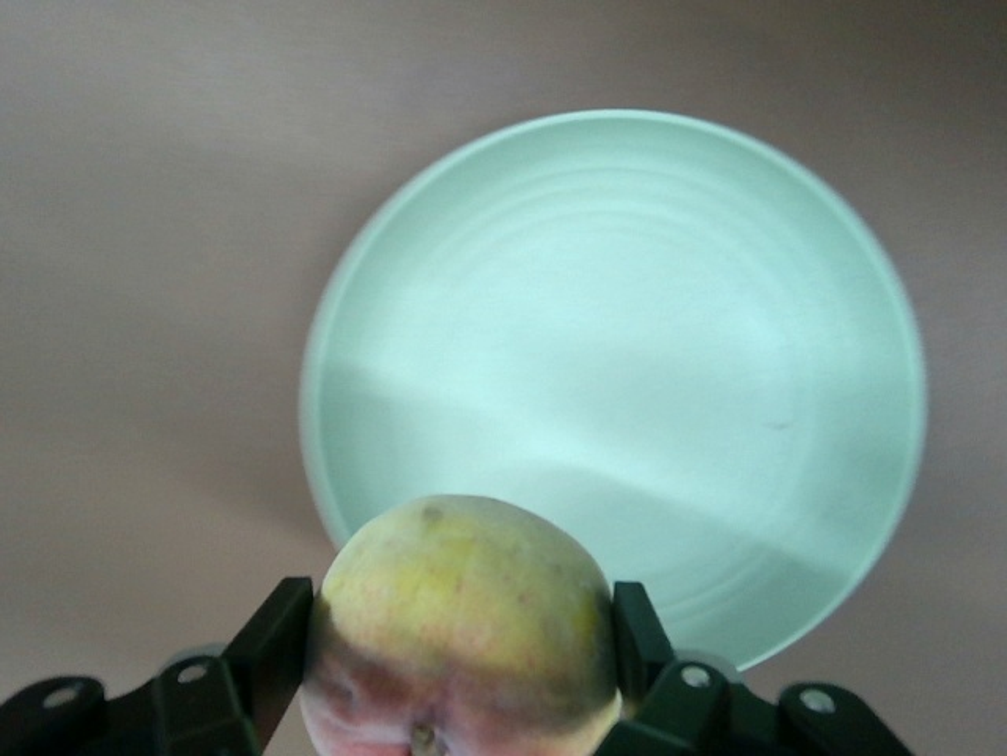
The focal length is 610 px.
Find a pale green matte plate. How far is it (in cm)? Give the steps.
Pixel: (630, 315)
Edges: (333, 276), (920, 457)
Apparent size = √((920 - 333)² + (457 - 276)²) = 614 px
Actual size ≈ 22.7 cm
Depth = focal length × actual size / apparent size = 610 × 22.7 / 614 = 22.6 cm
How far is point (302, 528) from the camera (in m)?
0.27
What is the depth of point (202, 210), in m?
0.24
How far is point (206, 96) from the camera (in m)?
0.23
